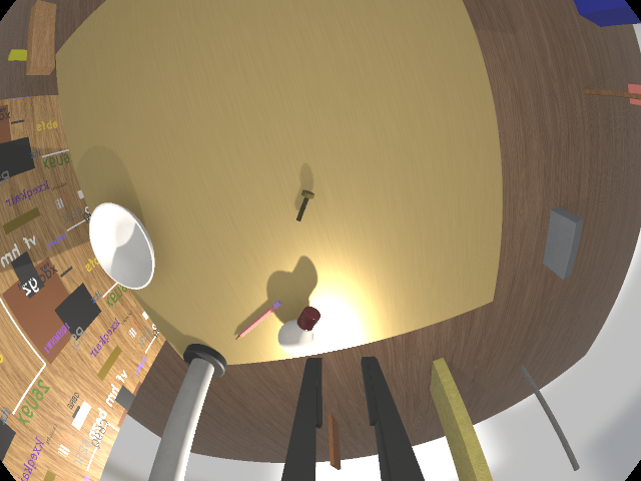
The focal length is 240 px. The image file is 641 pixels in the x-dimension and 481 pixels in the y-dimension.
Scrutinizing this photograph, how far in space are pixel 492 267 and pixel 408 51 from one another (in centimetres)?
34.1

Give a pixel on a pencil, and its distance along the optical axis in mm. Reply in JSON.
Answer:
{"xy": [259, 319], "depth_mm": 347}

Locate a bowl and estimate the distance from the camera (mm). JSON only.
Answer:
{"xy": [121, 246], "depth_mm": 297}

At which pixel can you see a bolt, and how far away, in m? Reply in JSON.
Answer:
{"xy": [304, 202], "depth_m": 0.272}

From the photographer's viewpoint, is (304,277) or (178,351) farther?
(178,351)

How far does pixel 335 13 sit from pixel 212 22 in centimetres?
14.3

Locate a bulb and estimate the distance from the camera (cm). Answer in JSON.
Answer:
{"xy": [298, 332], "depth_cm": 31.5}

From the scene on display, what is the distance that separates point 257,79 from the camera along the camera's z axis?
21.9 cm

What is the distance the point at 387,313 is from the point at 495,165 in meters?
0.272

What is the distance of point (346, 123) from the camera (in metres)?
0.244

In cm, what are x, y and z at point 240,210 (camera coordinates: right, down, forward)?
(-9.8, -3.6, 28.4)

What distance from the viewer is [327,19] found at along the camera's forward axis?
0.189m

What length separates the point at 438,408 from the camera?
1.596 metres

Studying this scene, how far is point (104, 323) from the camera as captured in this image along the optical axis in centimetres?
36.3

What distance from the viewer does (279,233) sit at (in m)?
0.298

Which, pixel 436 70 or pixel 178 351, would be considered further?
pixel 178 351

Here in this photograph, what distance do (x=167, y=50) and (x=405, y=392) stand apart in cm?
253.1

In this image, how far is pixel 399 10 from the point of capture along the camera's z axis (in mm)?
180

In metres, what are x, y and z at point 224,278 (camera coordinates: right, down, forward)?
(-0.137, 0.054, 0.325)

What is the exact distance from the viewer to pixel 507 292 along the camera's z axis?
54.31 inches
